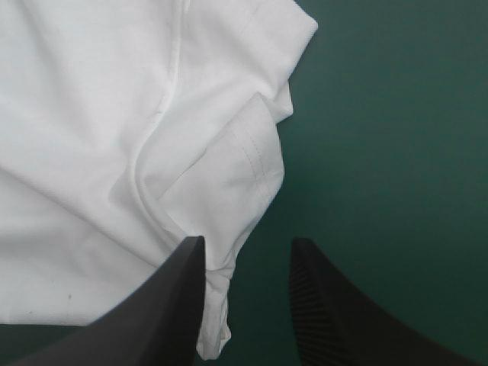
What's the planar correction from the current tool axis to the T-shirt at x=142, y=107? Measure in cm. left 6 cm / up 3 cm
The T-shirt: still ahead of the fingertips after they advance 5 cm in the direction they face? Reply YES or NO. YES
